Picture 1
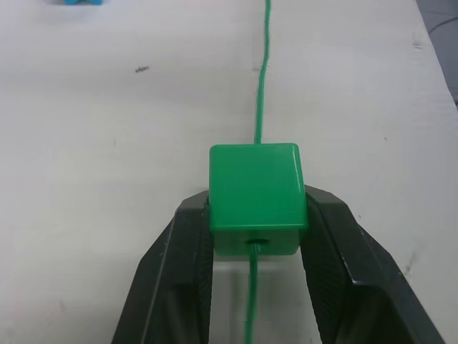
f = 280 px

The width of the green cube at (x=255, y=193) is 1 in.
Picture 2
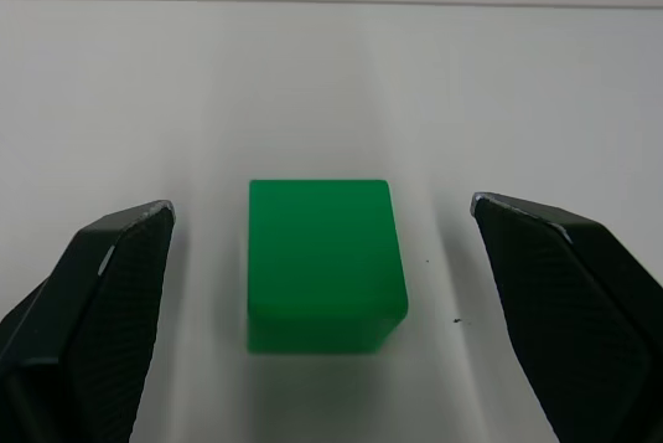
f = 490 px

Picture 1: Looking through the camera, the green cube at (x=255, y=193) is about 3 in away.
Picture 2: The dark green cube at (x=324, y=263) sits 3 in from the camera.
